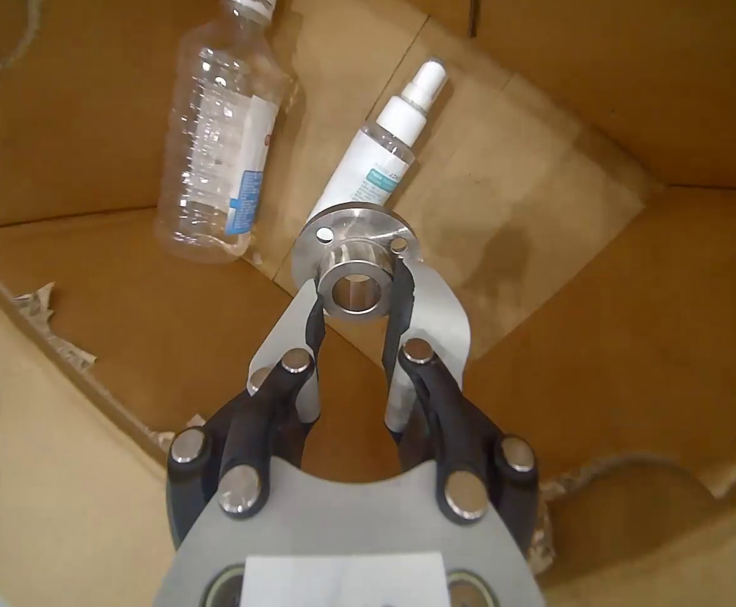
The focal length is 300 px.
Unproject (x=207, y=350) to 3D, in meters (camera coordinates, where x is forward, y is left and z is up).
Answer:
(0.178, 0.097, -0.028)

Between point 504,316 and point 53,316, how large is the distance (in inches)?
10.54

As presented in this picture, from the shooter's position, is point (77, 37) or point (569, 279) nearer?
point (77, 37)

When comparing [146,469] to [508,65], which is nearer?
[146,469]

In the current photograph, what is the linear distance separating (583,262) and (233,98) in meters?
0.243

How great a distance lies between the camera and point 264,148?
195 millimetres

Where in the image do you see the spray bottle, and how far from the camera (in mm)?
(377, 155), 170 mm

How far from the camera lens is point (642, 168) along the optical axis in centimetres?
16.1

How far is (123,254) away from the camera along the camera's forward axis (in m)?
0.189

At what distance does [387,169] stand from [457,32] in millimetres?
89

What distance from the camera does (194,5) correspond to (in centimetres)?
15.0

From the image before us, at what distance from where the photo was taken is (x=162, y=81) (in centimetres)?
16.7

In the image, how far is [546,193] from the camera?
180mm

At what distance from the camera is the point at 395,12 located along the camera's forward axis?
0.163 meters

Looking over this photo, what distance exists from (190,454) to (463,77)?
21.9 centimetres

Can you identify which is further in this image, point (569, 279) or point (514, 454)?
point (569, 279)

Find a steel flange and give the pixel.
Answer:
[353, 242]

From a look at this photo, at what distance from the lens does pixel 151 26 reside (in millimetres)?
141

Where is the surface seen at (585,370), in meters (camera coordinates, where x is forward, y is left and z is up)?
(0.137, -0.100, -0.031)

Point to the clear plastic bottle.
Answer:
[218, 150]
